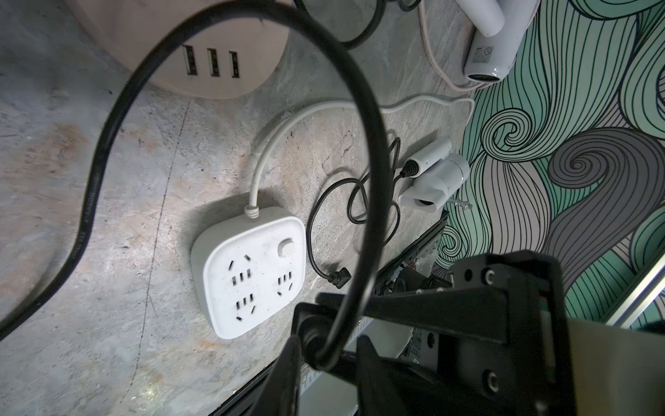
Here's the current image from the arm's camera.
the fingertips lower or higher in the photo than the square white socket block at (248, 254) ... lower
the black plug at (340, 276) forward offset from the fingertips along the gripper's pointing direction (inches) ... 7.5
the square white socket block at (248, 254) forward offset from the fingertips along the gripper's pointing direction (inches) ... 3.5
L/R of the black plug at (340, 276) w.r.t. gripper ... right
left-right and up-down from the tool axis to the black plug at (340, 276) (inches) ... right by 0.7, down by 5.2
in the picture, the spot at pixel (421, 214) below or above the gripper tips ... above
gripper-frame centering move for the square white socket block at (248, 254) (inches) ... left by 2.5, down by 1.0
